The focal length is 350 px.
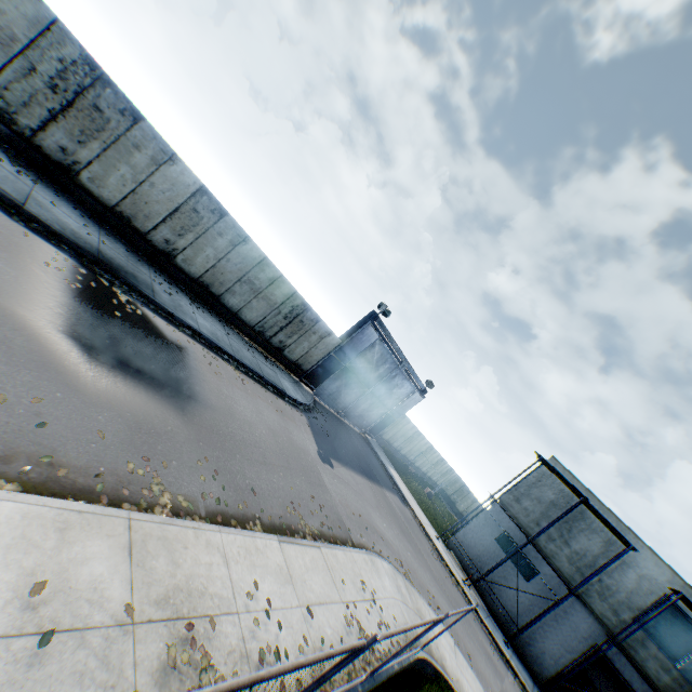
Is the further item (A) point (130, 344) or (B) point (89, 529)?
(A) point (130, 344)

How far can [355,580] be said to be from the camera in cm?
952

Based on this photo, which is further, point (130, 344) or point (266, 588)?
point (130, 344)

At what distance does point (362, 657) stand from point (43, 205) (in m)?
13.3

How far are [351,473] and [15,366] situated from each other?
14.5m

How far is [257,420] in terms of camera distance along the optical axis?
11.9 metres

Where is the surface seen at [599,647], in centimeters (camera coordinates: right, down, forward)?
(1513, 1796, 2064)

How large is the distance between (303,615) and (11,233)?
1009 centimetres

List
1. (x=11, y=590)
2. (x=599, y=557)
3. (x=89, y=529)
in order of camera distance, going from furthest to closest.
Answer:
(x=599, y=557), (x=89, y=529), (x=11, y=590)

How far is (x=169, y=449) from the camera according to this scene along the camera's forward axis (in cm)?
707

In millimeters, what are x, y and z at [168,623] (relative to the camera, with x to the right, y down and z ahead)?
(-2287, 3566, 4449)

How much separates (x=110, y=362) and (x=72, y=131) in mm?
7673

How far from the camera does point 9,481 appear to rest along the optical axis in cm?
421

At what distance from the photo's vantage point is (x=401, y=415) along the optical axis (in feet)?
95.3

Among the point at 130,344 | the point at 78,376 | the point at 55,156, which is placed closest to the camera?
the point at 78,376

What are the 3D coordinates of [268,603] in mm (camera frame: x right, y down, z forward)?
(-1355, 4518, 6062)

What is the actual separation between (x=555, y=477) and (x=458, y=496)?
2500 centimetres

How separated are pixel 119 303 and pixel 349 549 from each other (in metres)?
9.75

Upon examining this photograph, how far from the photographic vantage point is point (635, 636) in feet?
63.0

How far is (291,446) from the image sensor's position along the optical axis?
12.9 metres

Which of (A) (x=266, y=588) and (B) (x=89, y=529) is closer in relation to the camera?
(B) (x=89, y=529)

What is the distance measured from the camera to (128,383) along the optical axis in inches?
291

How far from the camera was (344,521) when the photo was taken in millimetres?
12266
